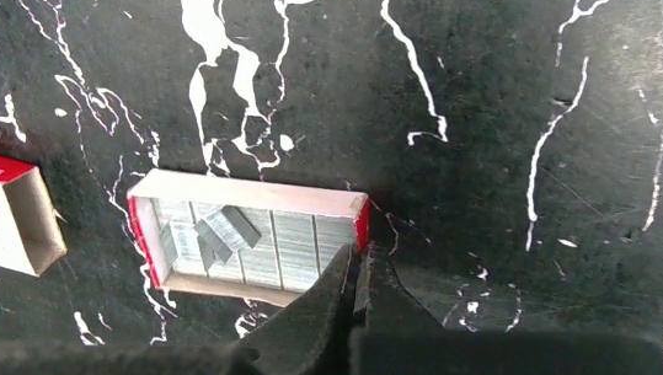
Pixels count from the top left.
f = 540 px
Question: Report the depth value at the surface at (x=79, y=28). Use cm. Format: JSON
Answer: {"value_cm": 14.9}

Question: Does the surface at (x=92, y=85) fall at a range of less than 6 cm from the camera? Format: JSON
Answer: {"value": false}

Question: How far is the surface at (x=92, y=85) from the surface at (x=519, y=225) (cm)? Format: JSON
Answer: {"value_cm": 12.5}

